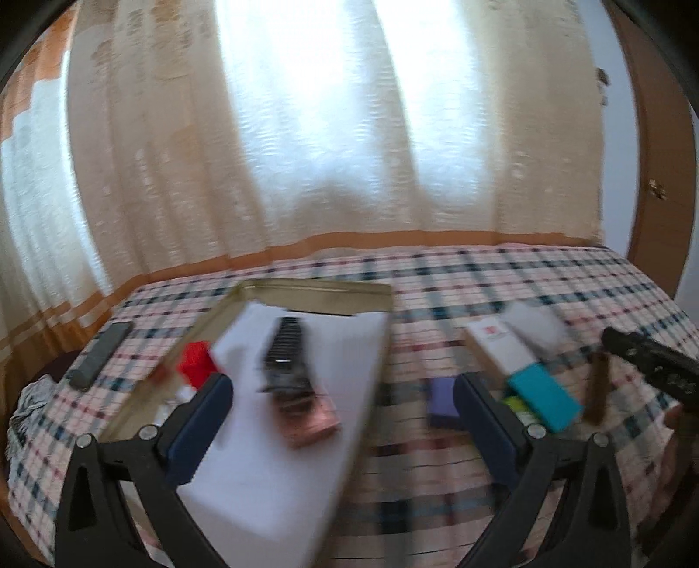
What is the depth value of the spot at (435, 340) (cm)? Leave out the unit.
26.8
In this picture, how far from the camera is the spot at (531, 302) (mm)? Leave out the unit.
295
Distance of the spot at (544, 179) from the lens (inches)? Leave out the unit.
14.1
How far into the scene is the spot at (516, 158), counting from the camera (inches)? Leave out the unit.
13.8
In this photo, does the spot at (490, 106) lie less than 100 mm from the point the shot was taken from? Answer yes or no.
no
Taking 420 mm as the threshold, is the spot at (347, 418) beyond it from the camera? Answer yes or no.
no
